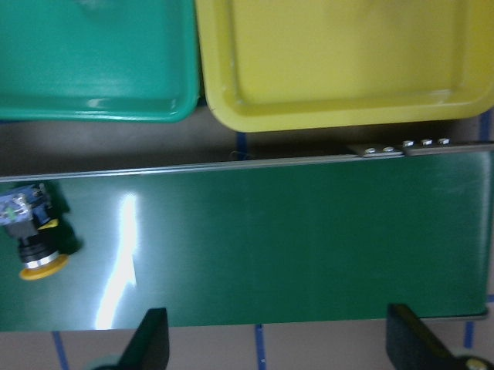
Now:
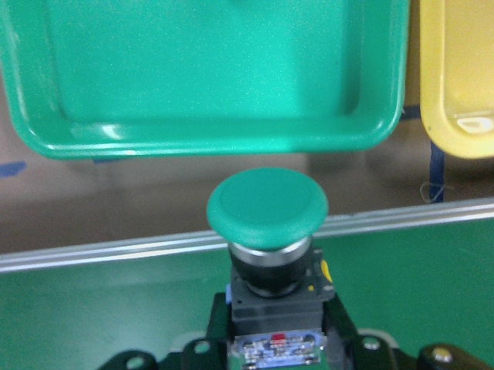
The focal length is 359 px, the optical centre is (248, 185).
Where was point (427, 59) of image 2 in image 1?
[207, 61]
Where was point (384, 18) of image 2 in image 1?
[182, 30]
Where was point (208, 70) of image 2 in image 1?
[71, 61]
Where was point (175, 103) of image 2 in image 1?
[49, 84]
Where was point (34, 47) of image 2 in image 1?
out of view
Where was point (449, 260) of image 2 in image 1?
[210, 199]
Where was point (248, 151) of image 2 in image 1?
[92, 119]
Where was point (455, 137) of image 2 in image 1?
[232, 117]
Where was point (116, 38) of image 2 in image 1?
[8, 36]
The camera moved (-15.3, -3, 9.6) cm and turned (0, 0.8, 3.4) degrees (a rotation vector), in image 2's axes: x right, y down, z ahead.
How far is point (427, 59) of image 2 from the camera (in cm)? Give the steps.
In image 1: (207, 61)
Lens distortion: small
With the camera's turn undone = (207, 61) rotated by (0, -0.8, -3.4) degrees = (195, 64)
Disparity in x = 195 - 427 = -232 px
Pixels from centre = 195 - 248 = -53 px
Depth = (focal length * move right - pixels from centre * move ahead) / disparity = (359 * (-15.3) - (-53) * 9.6) / (-232) = (-5492.7 - (-508.8)) / (-232) = -4983.9 / (-232) = 21.5 cm
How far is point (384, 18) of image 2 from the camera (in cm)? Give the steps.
In image 1: (182, 30)
Lens distortion: small
With the camera's turn undone = (182, 30) rotated by (0, -0.8, -3.4) degrees = (168, 34)
Disparity in x = 168 - 384 = -216 px
Pixels from centre = 168 - 248 = -80 px
Depth = (focal length * move right - pixels from centre * move ahead) / disparity = (359 * (-15.3) - (-80) * 9.6) / (-216) = (-5492.7 - (-768)) / (-216) = -4724.7 / (-216) = 21.9 cm
